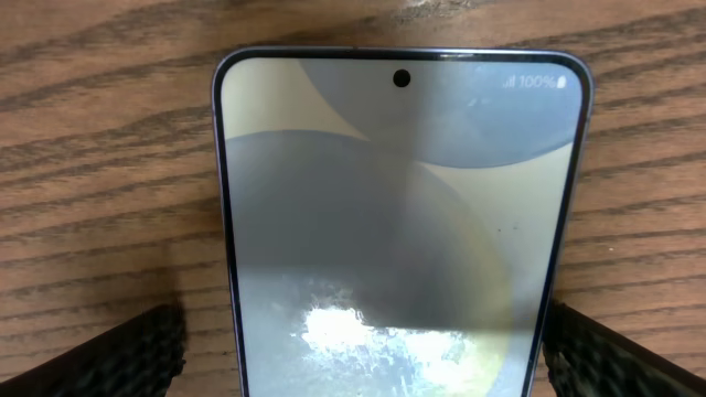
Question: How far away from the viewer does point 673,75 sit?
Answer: Depth: 3.0 inches.

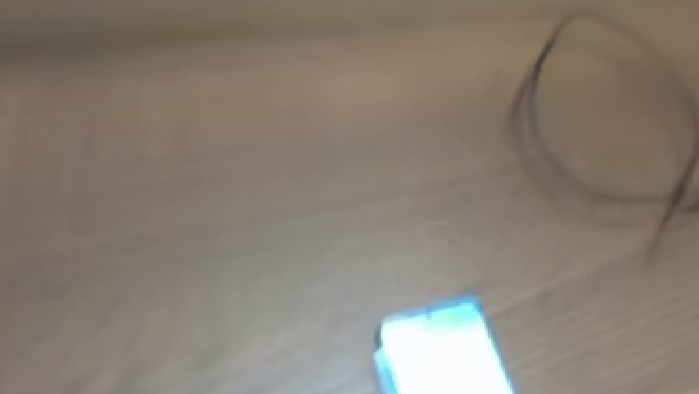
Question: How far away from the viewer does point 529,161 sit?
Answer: Depth: 22.0 inches.

